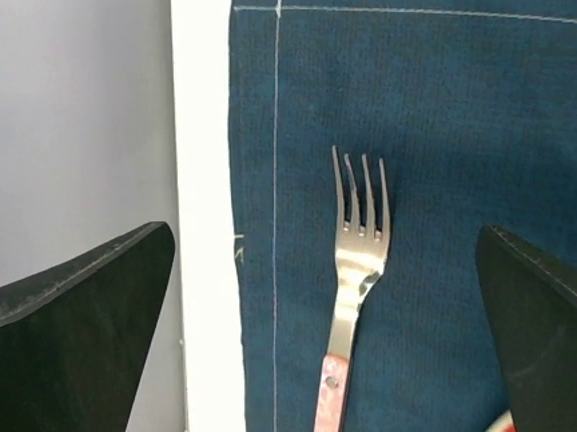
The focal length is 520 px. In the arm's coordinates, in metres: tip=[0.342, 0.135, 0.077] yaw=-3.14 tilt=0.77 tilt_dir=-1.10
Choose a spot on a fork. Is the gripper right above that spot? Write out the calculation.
Fork: at (362, 244)
Spot straight below the gripper: (393, 189)
Gap right in the image: about -0.013 m
Gap up in the image: about -0.025 m
Image right, in the arm's axes = (cos(yaw), sin(yaw)) = (cos(-3.14), sin(-3.14)) = (-1.000, -0.002)
Image up, in the arm's axes = (-sin(yaw), cos(yaw)) = (0.002, -1.000)
Move = gap right * image right + gap up * image up = -0.013 * (-1.000, -0.002) + (-0.025) * (0.002, -1.000) = (0.013, 0.025) m
New position = tip + move = (0.342, 0.135) + (0.013, 0.025) = (0.355, 0.160) m
Distance to move = sqrt(0.013^2 + 0.025^2) = 0.028 m
Lined up (within 0.02 m)? 0.028 >= 0.02, so no
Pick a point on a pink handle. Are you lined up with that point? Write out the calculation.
Pink handle: at (335, 367)
Spot straight below the gripper: (393, 189)
Gap right in the image: about -0.024 m
Gap up in the image: about -0.084 m
Image right, in the arm's axes = (cos(yaw), sin(yaw)) = (cos(-3.14), sin(-3.14)) = (-1.000, -0.002)
Image up, in the arm's axes = (-sin(yaw), cos(yaw)) = (0.002, -1.000)
Move = gap right * image right + gap up * image up = -0.024 * (-1.000, -0.002) + (-0.084) * (0.002, -1.000) = (0.024, 0.084) m
New position = tip + move = (0.342, 0.135) + (0.024, 0.084) = (0.366, 0.219) m
Distance to move = sqrt(0.024^2 + 0.084^2) = 0.087 m
Lined up (within 0.02 m)? 0.087 >= 0.02, so no
